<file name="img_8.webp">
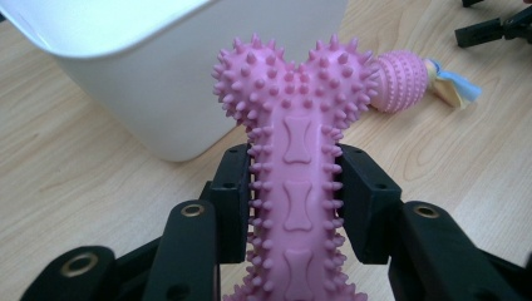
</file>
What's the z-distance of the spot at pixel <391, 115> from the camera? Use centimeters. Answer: 28.0 cm
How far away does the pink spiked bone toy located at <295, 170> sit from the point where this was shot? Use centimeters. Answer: 7.4 cm
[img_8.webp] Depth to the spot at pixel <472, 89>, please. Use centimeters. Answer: 25.3 cm
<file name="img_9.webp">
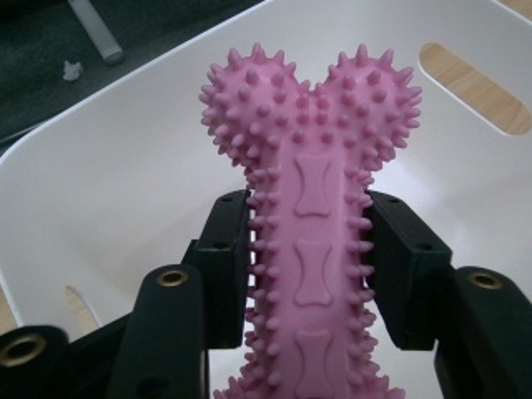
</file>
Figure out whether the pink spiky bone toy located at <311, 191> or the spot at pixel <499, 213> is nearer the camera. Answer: the pink spiky bone toy located at <311, 191>
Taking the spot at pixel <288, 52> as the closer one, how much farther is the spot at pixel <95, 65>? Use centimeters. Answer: 102.9 cm
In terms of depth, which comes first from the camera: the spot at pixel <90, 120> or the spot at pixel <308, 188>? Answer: the spot at pixel <308, 188>
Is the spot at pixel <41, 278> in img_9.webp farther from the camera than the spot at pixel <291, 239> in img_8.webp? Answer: yes
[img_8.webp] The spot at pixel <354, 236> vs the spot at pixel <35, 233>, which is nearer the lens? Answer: the spot at pixel <354, 236>
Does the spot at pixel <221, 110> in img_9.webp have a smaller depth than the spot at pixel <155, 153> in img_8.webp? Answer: yes
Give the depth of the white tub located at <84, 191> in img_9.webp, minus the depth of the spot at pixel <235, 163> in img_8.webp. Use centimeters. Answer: 10.4 cm
